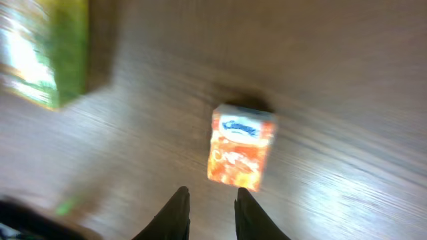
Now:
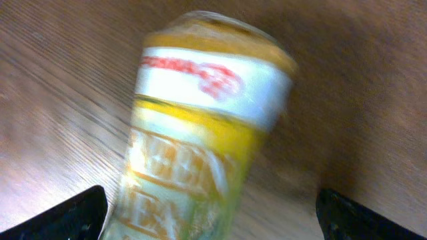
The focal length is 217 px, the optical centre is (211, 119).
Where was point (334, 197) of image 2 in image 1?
on the gripper
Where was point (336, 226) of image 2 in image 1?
on the gripper
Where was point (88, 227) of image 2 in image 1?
on the gripper
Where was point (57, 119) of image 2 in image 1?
out of view
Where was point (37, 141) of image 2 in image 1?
out of view
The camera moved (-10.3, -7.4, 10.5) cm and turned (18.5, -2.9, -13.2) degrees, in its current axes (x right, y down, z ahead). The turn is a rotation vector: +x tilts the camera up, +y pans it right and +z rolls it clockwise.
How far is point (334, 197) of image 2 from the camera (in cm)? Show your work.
Same point in image 1: it moves with the camera, so can't triangulate
Depth by eye ~ 8.3 cm
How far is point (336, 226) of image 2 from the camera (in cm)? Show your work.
Same point in image 1: it moves with the camera, so can't triangulate
Depth by eye ~ 8.1 cm
